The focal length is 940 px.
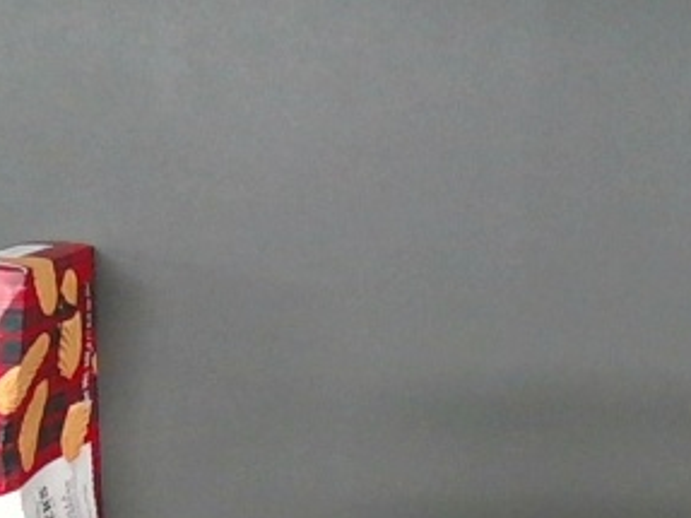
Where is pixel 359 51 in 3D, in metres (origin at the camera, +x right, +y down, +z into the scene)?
(0.008, -0.113, 0.535)

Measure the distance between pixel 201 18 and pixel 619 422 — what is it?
33.6cm

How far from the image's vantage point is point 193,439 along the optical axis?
560 mm

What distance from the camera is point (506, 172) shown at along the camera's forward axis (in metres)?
0.541

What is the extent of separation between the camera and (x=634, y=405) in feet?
1.814

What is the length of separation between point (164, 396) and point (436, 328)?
0.168 meters

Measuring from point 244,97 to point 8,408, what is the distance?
21.1cm

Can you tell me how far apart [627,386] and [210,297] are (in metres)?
0.254

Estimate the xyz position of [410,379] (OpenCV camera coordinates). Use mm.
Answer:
(39, 73, 554)

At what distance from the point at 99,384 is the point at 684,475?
1.182 ft

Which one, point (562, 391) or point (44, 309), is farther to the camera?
point (562, 391)

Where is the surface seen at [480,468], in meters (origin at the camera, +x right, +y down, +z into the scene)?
(0.082, 0.128, 0.558)

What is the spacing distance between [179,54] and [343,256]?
0.143m

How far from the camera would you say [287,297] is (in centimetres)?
55.1

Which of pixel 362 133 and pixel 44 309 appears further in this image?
pixel 362 133

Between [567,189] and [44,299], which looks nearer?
[44,299]

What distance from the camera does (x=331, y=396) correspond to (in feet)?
1.827

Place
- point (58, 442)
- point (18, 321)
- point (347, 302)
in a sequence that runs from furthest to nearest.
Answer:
1. point (347, 302)
2. point (58, 442)
3. point (18, 321)

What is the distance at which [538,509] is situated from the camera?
0.560 metres

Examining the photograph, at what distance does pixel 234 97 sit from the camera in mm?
538

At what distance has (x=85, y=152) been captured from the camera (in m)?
0.542

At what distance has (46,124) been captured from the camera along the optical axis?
54.1 cm

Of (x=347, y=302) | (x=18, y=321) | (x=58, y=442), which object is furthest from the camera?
(x=347, y=302)
